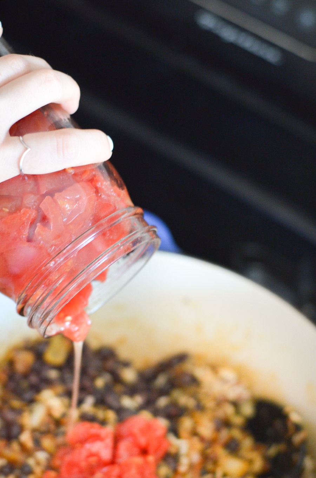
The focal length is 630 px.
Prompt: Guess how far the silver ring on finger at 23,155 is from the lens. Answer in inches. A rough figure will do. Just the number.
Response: 12

